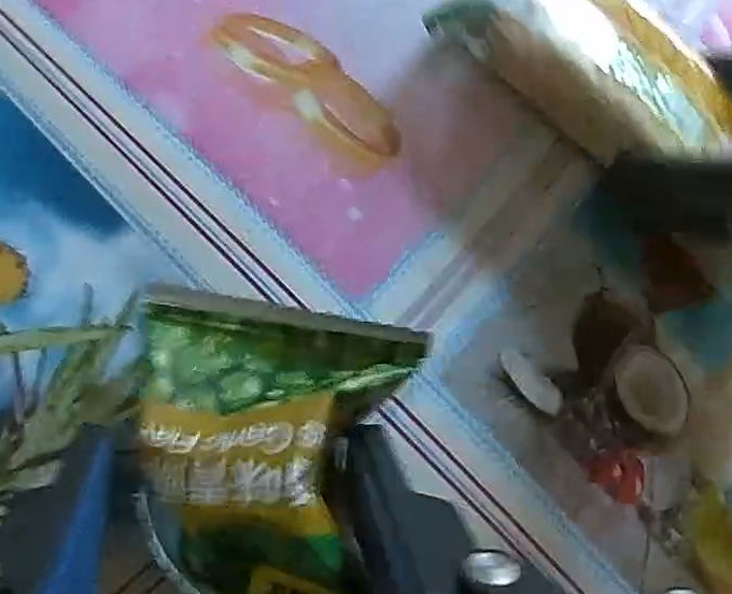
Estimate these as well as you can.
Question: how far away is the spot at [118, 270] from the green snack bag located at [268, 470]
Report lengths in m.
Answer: About 0.058 m

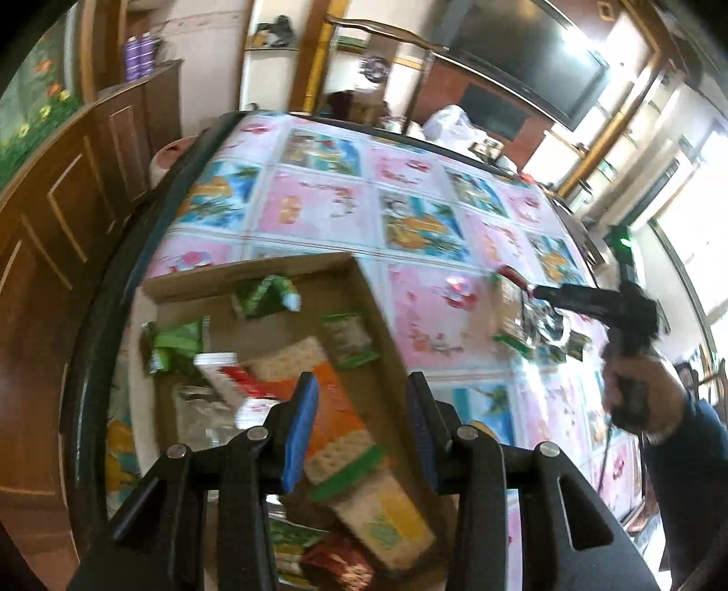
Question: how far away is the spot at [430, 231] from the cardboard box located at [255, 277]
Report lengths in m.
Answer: About 0.246 m

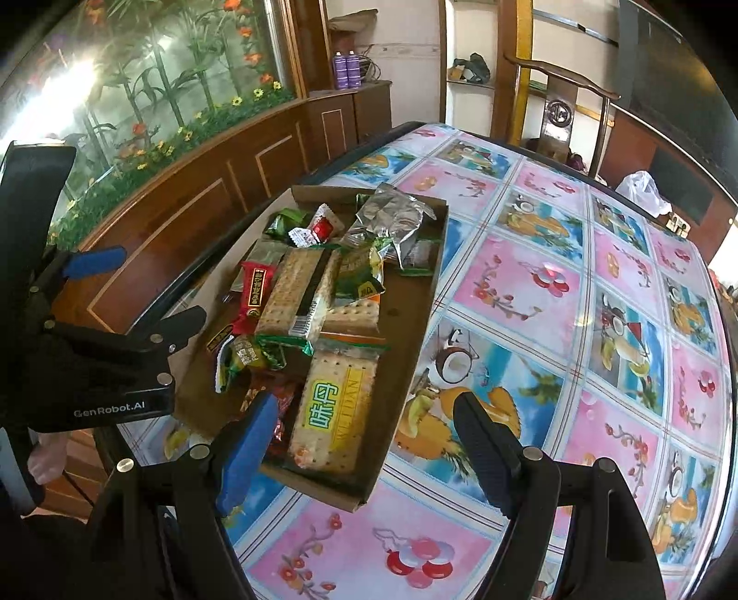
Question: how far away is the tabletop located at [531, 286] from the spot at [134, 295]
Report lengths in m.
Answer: About 1.082 m

